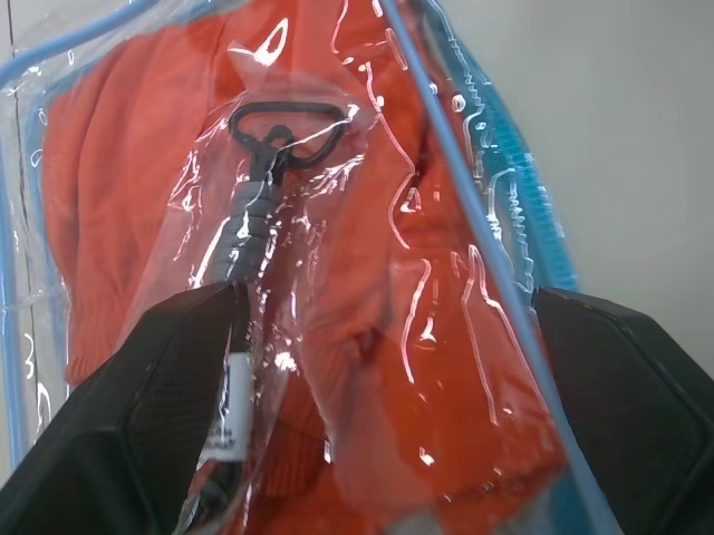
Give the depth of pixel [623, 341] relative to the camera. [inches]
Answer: About 2.8in.
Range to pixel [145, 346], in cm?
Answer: Around 6.6cm.
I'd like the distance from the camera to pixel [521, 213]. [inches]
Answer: About 4.4in from the camera.
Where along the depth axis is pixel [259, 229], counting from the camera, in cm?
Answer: Roughly 12.9cm.
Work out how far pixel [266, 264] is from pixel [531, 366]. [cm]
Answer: Approximately 7.6cm.
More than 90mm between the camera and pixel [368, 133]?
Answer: yes
